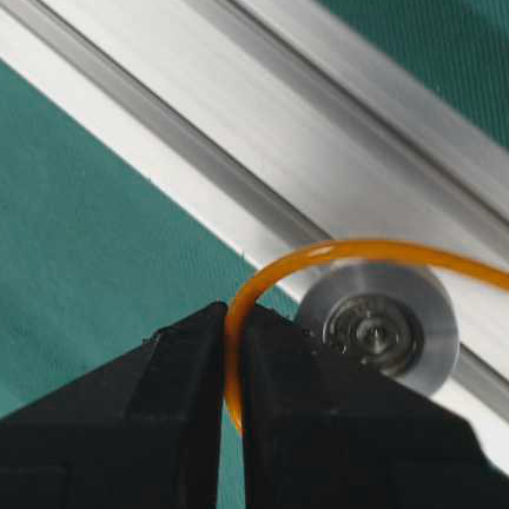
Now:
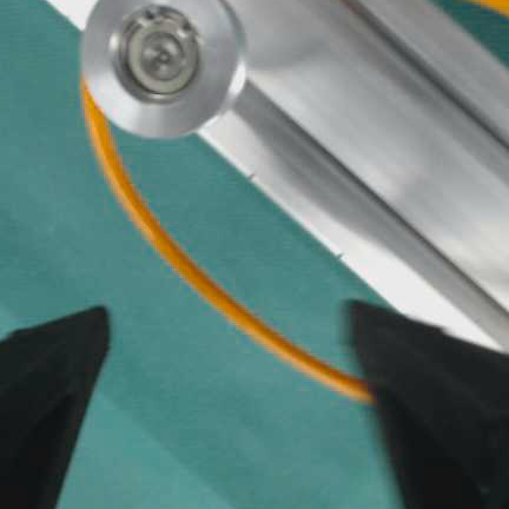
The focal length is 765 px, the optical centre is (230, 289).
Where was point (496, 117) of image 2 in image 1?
out of view
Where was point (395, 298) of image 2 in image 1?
out of view
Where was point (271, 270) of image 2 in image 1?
hidden
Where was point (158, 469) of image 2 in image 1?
out of view
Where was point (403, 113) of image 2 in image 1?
out of view
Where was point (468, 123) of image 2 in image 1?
out of view
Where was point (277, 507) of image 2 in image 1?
out of view
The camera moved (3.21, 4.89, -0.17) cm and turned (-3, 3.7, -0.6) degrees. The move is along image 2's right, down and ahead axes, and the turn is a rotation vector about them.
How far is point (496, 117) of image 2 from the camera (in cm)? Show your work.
Same point in image 1: out of view, so can't triangulate
Depth ~ 18.3 cm
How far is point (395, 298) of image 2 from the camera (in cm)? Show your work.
Same point in image 1: out of view, so can't triangulate
Depth ~ 19.8 cm
